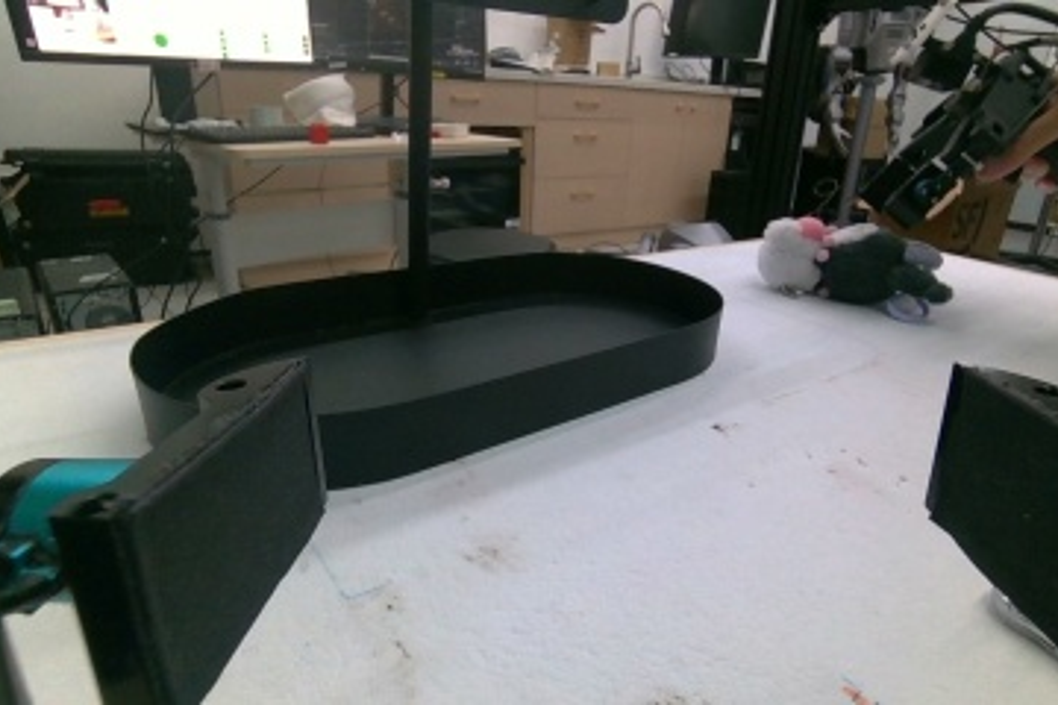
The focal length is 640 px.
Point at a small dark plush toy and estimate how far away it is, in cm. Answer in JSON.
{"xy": [856, 265], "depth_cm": 44.8}
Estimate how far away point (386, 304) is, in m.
0.369
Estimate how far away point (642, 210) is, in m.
3.407
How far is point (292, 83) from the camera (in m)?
1.755
